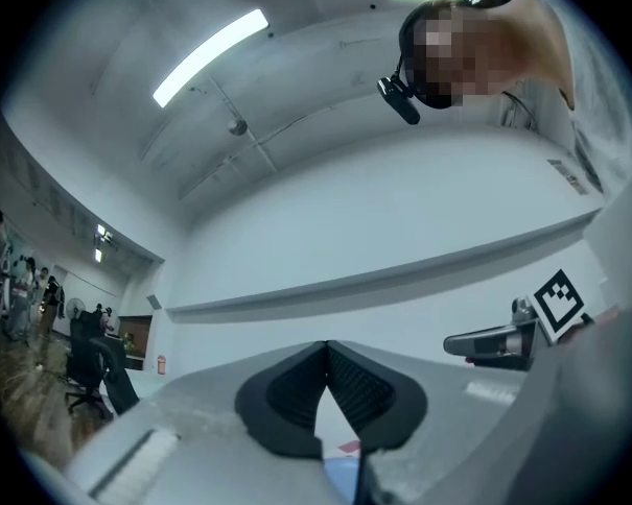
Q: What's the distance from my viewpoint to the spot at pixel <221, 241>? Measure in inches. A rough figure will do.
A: 60 in
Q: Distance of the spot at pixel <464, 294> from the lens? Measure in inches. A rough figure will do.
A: 25 in
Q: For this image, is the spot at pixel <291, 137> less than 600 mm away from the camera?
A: no
